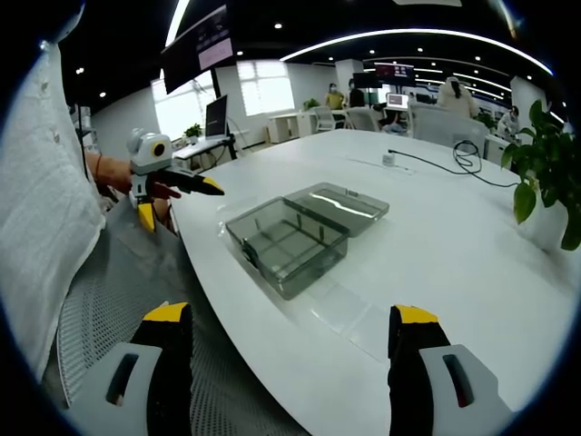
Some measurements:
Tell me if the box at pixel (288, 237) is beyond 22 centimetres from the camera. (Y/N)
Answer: Y
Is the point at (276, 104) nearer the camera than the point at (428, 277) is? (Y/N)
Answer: N
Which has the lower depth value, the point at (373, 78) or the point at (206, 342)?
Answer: point at (206, 342)
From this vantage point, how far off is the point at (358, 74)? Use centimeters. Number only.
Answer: 285.5
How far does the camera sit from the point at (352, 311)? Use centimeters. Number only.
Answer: 19.6
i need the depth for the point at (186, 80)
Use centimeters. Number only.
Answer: 75.3
